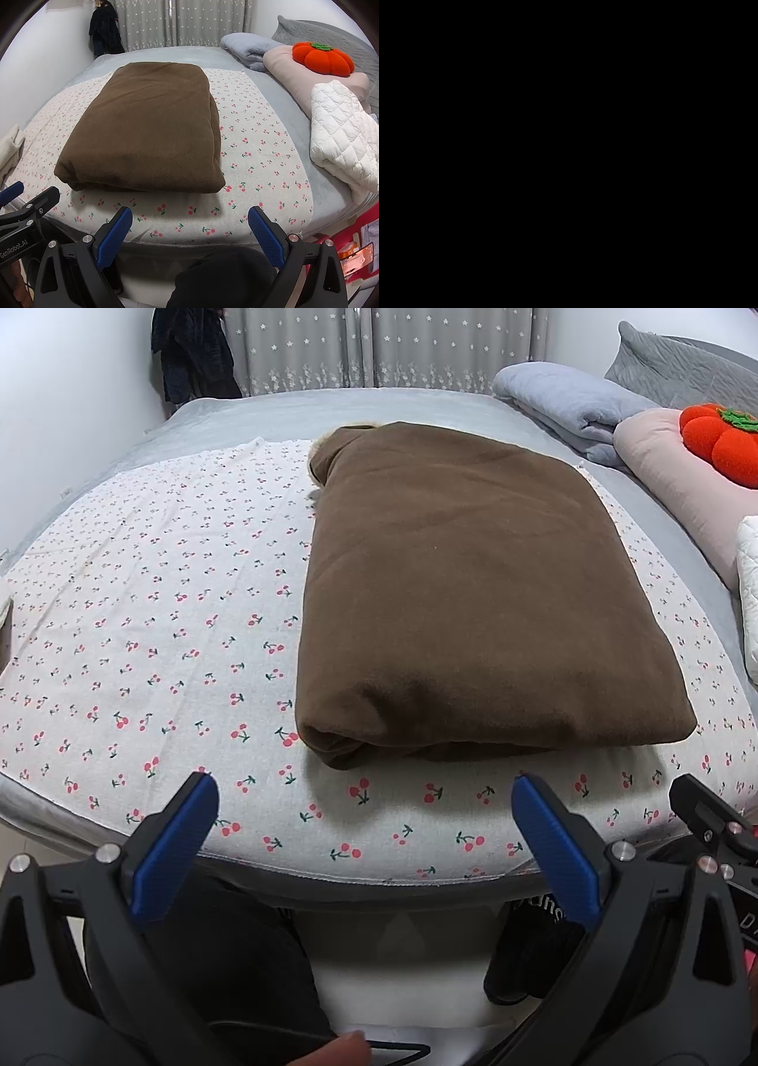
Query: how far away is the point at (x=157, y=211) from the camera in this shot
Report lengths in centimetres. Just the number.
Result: 21.5
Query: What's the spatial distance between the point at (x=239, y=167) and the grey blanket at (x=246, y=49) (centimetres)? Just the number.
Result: 83.8
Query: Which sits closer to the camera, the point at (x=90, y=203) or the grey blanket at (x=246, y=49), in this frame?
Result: point at (x=90, y=203)
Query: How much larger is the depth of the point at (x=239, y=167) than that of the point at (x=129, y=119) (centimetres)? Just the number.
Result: 6.1
